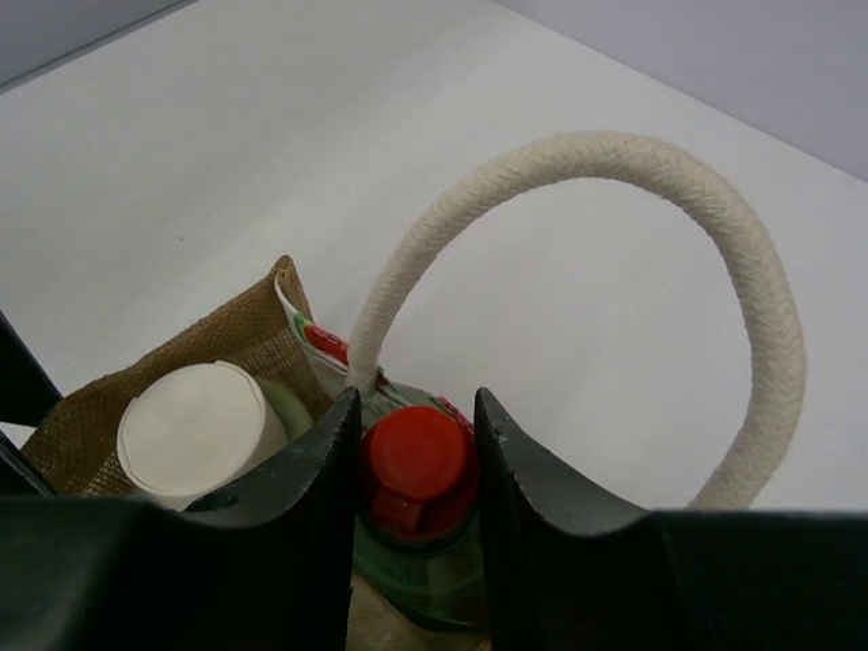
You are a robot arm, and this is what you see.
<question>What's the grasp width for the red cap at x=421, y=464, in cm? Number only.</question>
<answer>2.7</answer>
